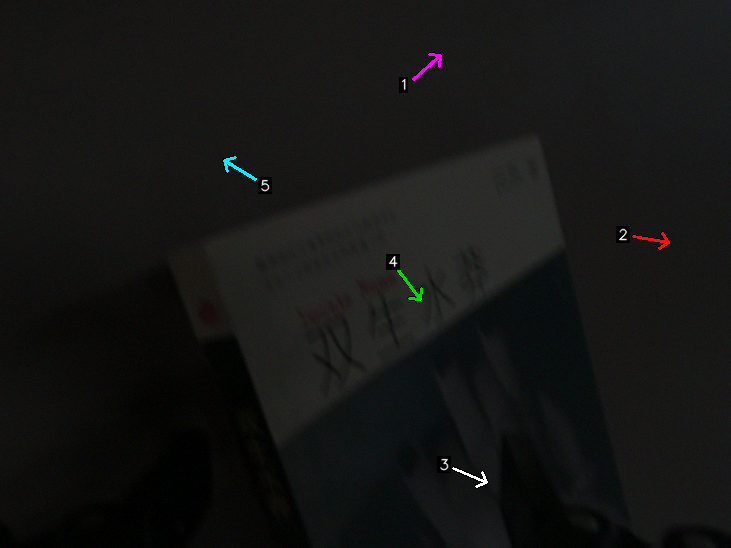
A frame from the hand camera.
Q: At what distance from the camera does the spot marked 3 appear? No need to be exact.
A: 188 mm
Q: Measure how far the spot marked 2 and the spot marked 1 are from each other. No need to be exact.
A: 190 mm
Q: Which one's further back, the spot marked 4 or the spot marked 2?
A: the spot marked 2
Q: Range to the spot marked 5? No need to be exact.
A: 169 mm
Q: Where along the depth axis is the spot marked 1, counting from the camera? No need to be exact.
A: 222 mm
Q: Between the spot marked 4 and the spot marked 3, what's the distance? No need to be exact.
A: 69 mm
